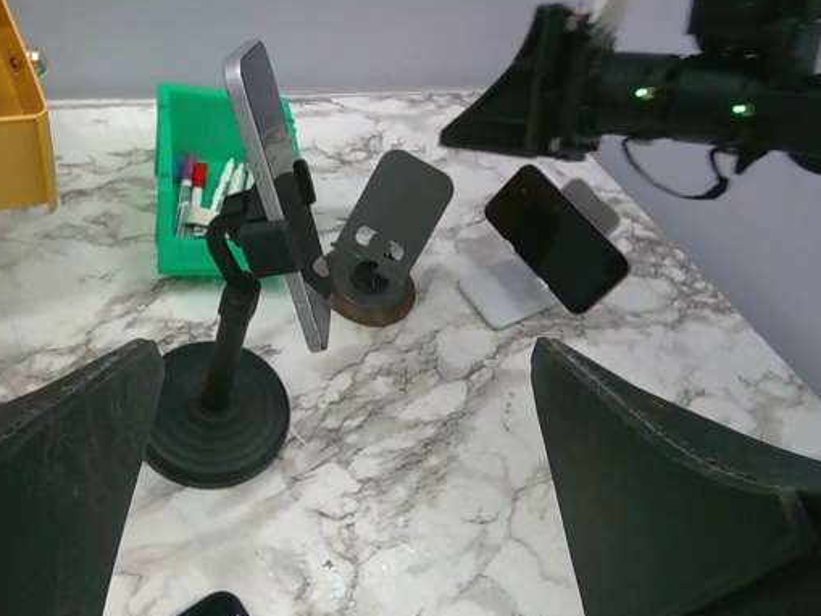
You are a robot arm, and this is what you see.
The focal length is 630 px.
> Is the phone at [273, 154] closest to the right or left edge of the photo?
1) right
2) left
2) left
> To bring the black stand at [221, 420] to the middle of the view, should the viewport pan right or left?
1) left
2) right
1) left
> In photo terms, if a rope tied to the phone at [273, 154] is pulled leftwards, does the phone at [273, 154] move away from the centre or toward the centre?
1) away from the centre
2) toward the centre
1) away from the centre
